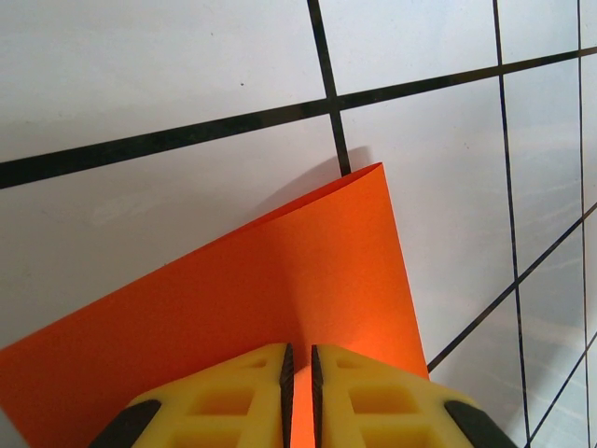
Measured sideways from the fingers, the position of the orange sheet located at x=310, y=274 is 2 millimeters right.
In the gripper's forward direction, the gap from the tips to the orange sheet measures 10 millimeters.
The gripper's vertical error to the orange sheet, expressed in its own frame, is 19 millimeters up.
